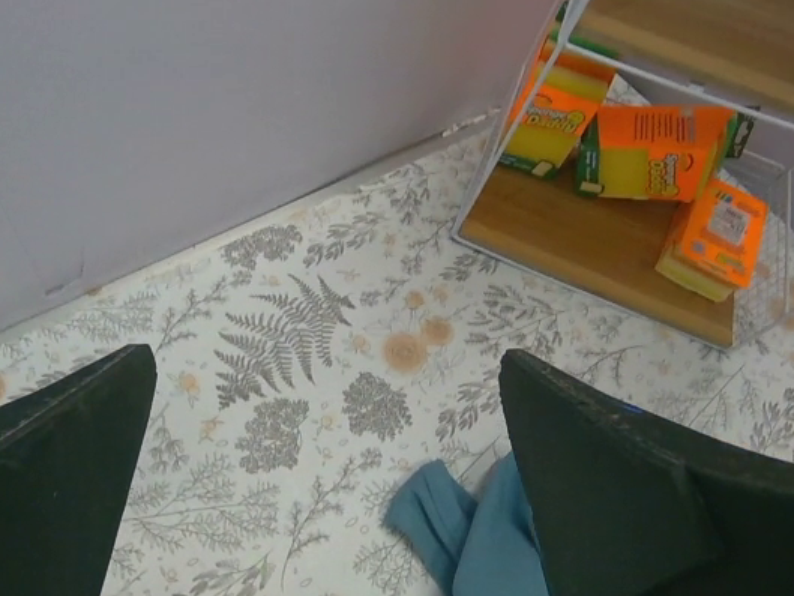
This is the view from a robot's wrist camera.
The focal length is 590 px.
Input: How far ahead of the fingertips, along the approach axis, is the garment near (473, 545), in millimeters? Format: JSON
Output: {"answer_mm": 48}
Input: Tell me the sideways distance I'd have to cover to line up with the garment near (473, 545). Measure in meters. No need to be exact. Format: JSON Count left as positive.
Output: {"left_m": -0.11}
